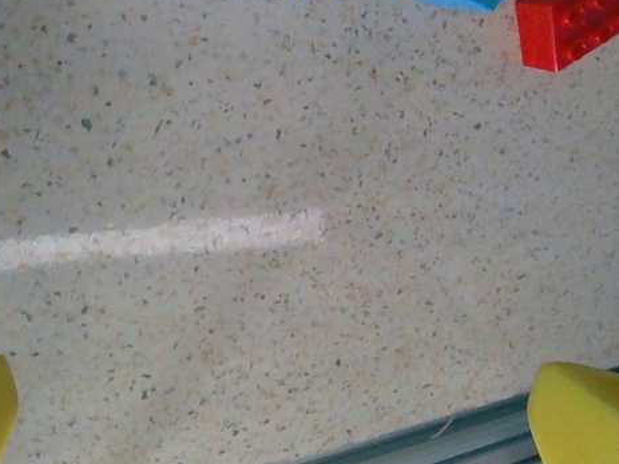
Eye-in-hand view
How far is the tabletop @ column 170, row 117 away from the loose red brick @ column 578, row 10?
~18 cm
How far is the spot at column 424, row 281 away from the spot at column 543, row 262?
~9 cm
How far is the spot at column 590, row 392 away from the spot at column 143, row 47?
~16 cm
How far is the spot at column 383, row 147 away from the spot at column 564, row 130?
~12 cm
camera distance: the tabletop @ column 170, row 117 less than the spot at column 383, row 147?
Yes
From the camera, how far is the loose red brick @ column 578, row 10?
~22 cm
